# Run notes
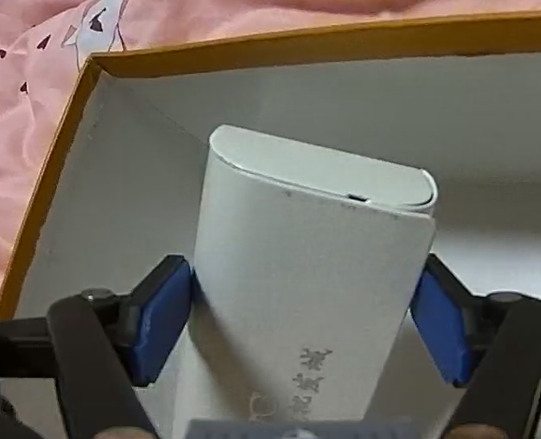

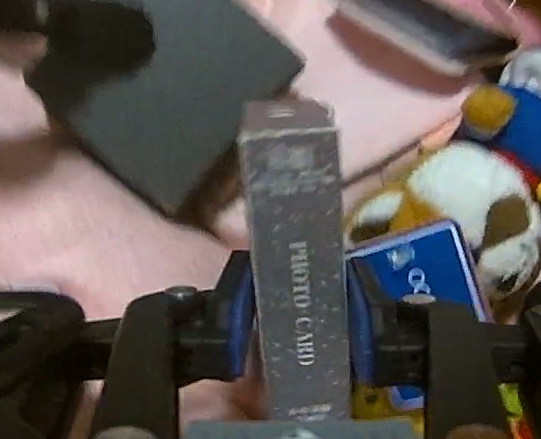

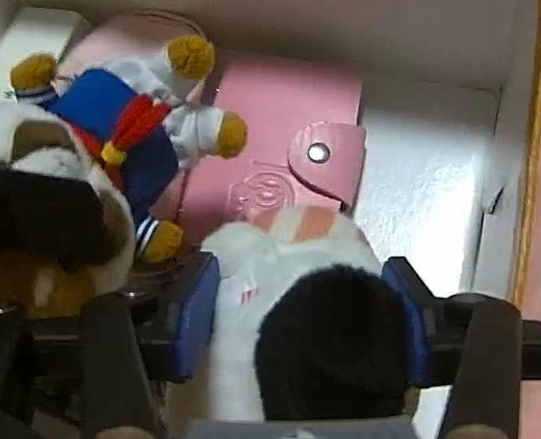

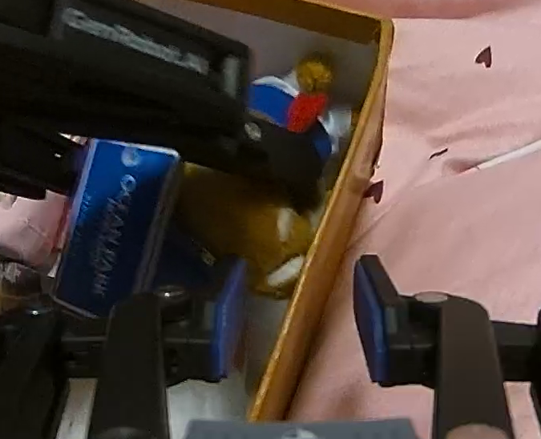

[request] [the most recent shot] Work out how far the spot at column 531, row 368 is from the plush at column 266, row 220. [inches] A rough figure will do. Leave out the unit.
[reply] 4
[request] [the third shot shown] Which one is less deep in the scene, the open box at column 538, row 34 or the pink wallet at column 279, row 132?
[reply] open box
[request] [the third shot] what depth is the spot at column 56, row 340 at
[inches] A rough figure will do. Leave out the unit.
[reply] 3
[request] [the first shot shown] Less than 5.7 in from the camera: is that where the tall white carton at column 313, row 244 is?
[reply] Yes.
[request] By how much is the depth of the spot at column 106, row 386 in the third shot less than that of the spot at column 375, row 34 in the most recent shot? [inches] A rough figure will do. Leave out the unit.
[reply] 6
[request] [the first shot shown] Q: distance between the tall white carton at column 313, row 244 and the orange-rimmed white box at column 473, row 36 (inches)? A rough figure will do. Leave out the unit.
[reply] 3
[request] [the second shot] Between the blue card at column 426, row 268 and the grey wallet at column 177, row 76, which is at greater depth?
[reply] grey wallet
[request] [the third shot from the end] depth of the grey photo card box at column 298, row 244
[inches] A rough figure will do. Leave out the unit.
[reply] 4
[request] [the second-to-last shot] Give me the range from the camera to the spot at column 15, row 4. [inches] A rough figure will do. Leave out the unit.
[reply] 12
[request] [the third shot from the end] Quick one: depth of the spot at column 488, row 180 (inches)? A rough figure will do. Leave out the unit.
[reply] 7
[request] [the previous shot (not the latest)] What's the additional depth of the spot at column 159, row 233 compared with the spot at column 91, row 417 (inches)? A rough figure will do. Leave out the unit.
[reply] 6
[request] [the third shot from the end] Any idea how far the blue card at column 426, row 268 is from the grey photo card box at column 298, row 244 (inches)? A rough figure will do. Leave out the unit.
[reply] 2
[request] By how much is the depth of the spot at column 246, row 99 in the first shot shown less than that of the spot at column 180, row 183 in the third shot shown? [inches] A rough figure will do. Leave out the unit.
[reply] 2
